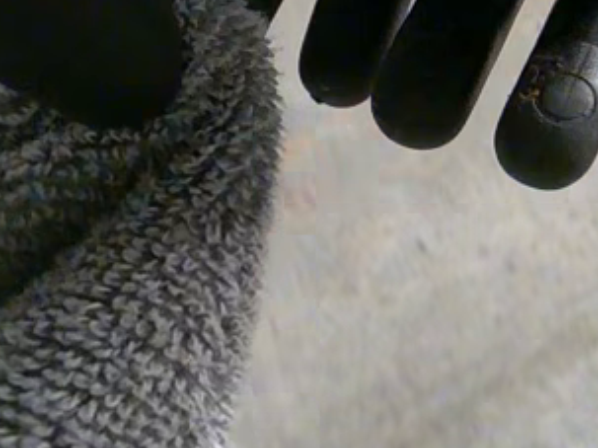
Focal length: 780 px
Q1. Need depth of the point at (494, 206) from the camera. Give it in mm.
A1. 800 mm

Q2. Estimate the distance between the camera and the point at (399, 174). Give it in mm.
A2. 838 mm

Q3. how far apart the point at (373, 245) and the point at (494, 206)
Give it in mm.
A3. 130 mm

Q4. Which has the larger distance to the camera, the point at (318, 407) or the point at (525, 42)?
A4. the point at (525, 42)

Q5. Please tell me the depth of the point at (373, 245) as seen from the camera. Give it in mm.
A5. 812 mm

Q6. Give me the range from the camera to the point at (450, 350). Give it in mm.
A6. 750 mm

Q7. i need the depth for the point at (295, 0)
Give it in mm.
A7. 975 mm

